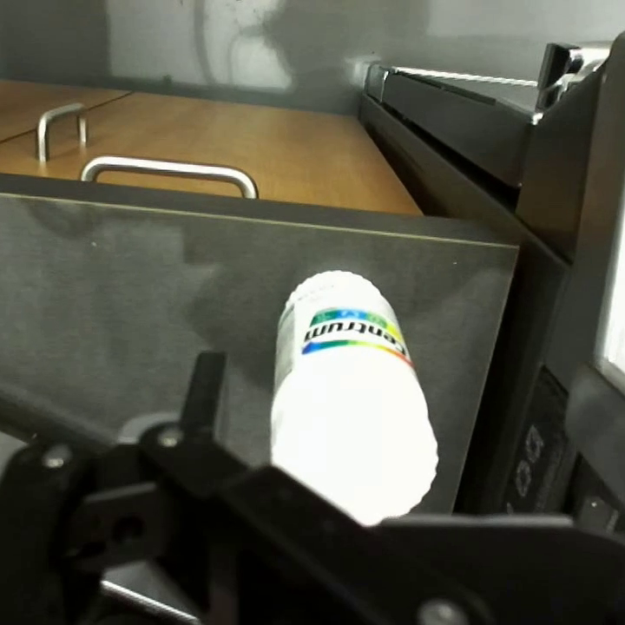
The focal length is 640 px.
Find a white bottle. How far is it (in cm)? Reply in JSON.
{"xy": [351, 426], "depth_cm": 20.1}
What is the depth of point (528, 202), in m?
0.301
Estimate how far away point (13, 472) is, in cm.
10.4
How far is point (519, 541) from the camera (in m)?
0.093
